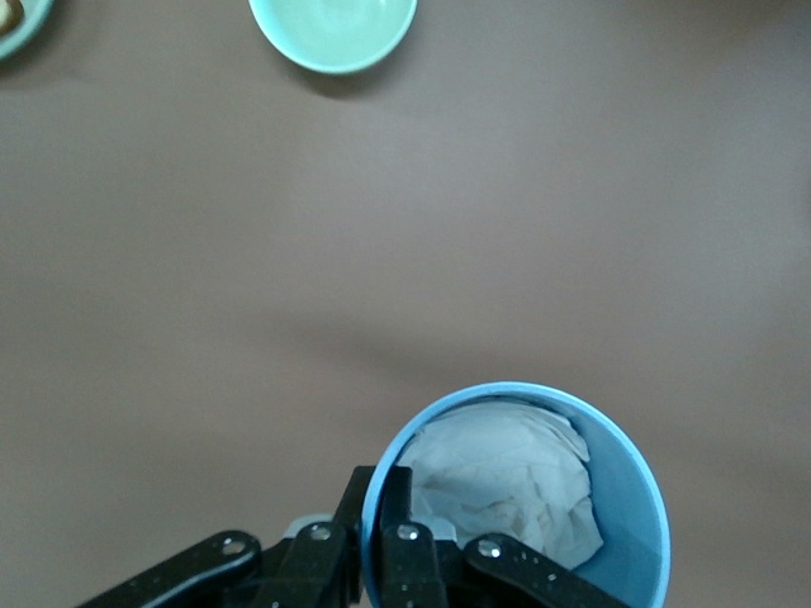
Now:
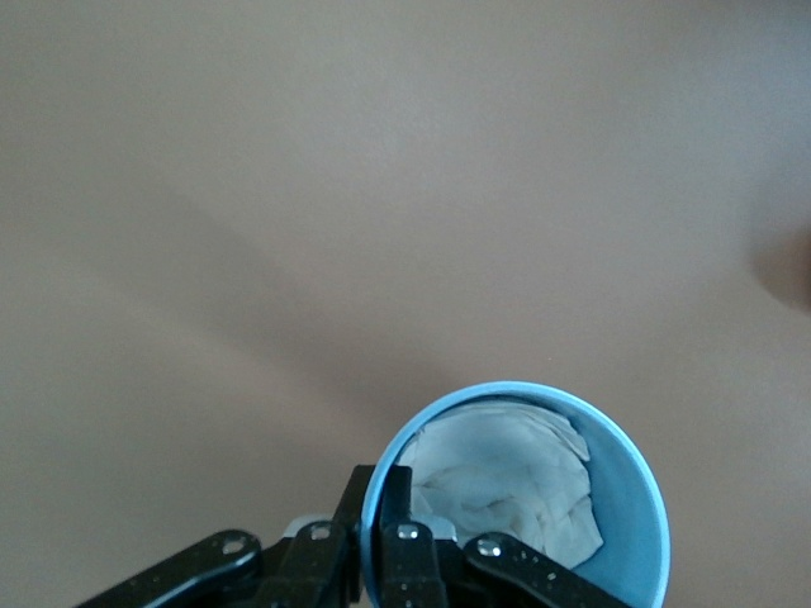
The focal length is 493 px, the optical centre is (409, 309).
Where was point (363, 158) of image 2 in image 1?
[530, 274]
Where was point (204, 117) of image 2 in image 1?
[411, 288]
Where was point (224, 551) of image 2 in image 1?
on the gripper
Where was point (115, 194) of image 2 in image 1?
[367, 363]
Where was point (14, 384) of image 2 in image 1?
hidden
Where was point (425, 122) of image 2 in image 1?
[564, 233]
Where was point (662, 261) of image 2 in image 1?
[762, 261]
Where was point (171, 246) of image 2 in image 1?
[417, 383]
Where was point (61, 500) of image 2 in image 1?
hidden
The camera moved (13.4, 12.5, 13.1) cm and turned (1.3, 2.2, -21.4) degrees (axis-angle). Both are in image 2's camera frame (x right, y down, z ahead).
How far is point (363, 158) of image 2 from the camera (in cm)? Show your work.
Match in image 1: (530, 274)
Lens distortion: small
Corrected for the turn = (530, 274) rotated by (-1.3, -2.2, 21.4) degrees = (513, 328)
Disparity in y = 328 - 158 = 170 px
Pixels from centre = 328 - 309 = 19 px
Depth = (focal length · move down - pixels from centre · move ahead) / disparity = (493 · 12.5 - 19 · 13.1) / 170 = (6162.5 - 248.9) / 170 = 5913.6 / 170 = 34.8 cm
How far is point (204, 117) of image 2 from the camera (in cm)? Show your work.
Match in image 1: (411, 288)
Lens distortion: small
Corrected for the turn = (411, 288) rotated by (-1.3, -2.2, 21.4) degrees = (398, 298)
Disparity in x = 398 - 204 = 194 px
Pixels from centre = 398 - 409 = -11 px
Depth = (focal length · move right - pixels from centre · move ahead) / disparity = (493 · 13.4 - (-11) · 13.1) / 194 = (6606.2 - (-144.1)) / 194 = 6750.3 / 194 = 34.8 cm
